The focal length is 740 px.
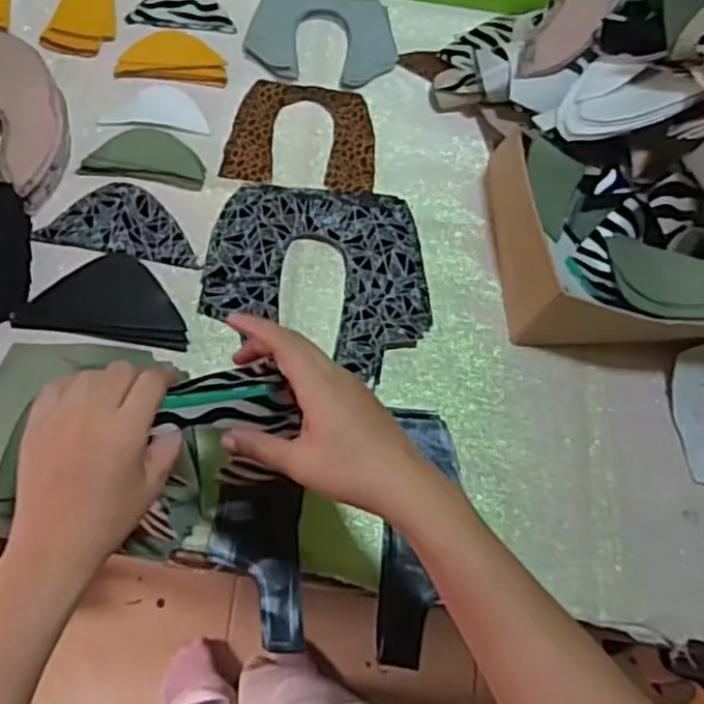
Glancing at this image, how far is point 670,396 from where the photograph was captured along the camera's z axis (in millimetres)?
669

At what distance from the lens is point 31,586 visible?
1.220 feet

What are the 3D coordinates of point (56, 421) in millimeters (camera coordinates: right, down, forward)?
(-165, 37, 404)

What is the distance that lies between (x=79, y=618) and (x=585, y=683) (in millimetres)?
1008

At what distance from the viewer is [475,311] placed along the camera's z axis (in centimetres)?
68.0

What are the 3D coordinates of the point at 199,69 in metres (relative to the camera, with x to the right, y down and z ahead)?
(-0.156, -0.288, 0.710)

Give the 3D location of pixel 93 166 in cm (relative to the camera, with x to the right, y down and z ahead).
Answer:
(-24.3, -17.5, 65.5)

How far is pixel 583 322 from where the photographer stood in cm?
59.7

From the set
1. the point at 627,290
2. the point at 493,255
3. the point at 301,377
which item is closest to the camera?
the point at 301,377

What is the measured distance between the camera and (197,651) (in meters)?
1.204

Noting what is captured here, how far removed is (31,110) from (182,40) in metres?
0.171

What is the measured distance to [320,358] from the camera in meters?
0.439

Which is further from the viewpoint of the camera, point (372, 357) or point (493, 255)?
point (493, 255)

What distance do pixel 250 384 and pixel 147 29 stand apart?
471mm

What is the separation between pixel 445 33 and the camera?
77.8cm

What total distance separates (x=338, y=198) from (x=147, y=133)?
7.55 inches

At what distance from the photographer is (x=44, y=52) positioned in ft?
2.259

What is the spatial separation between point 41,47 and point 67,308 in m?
0.286

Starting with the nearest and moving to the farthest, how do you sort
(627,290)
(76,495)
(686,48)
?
(76,495) → (686,48) → (627,290)

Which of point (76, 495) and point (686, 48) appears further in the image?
point (686, 48)

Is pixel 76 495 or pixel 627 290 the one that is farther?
pixel 627 290

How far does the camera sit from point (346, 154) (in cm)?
71.1

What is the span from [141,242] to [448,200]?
29.3 cm
